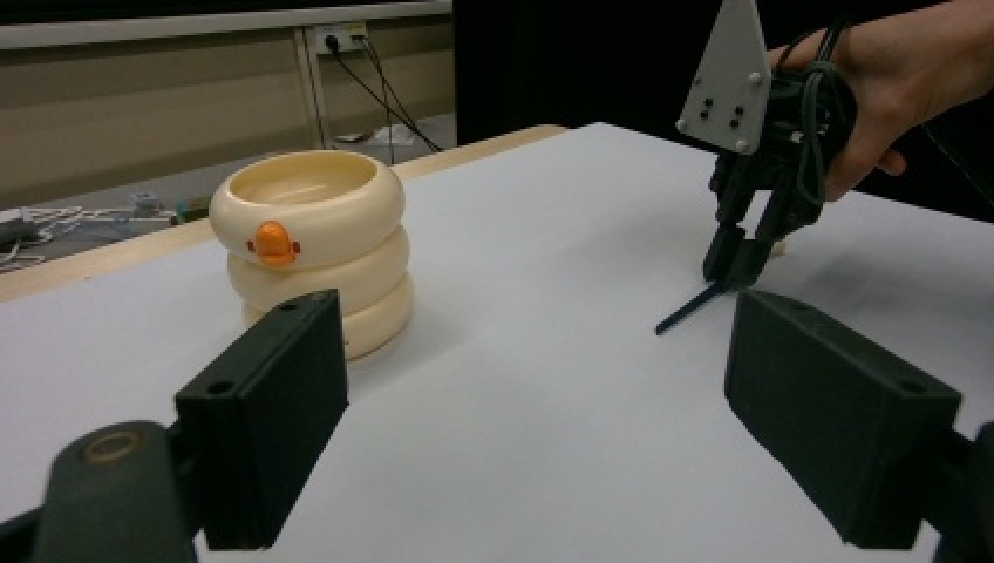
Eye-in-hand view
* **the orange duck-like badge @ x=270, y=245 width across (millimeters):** 22
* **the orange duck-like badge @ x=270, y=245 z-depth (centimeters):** 23.9
